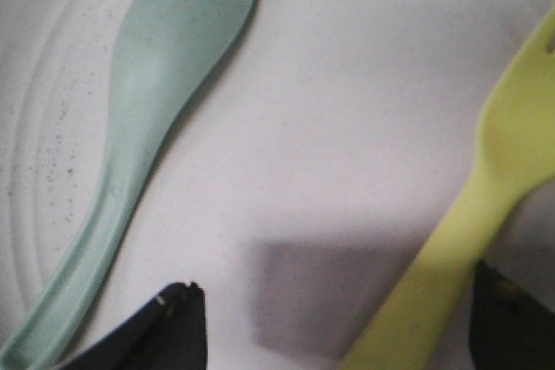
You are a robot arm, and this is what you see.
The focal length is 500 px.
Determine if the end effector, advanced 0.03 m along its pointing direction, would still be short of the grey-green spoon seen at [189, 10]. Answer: yes
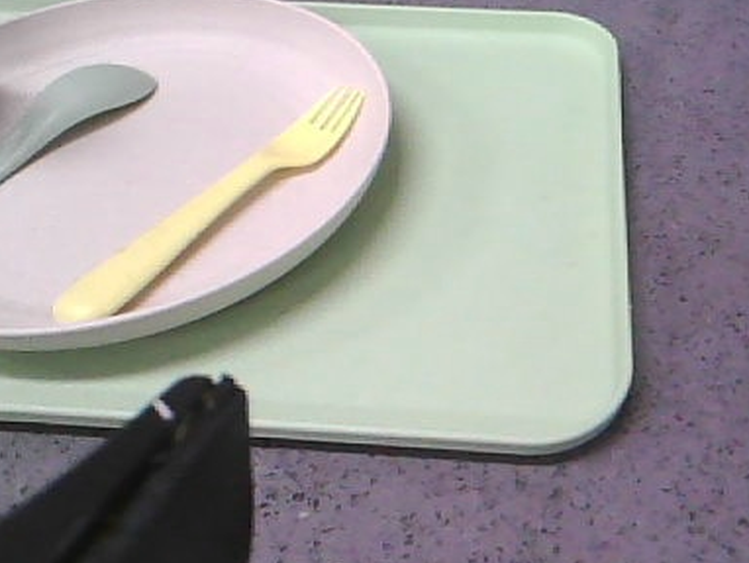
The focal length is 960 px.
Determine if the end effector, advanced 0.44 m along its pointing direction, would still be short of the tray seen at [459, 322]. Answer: no
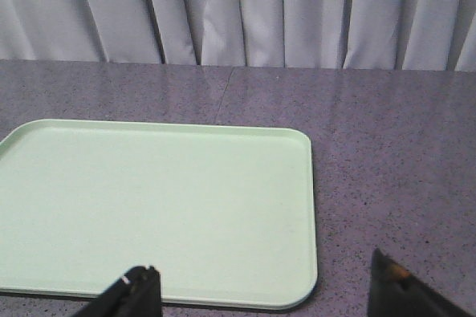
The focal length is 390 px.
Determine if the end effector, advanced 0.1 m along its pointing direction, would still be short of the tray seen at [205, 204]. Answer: yes
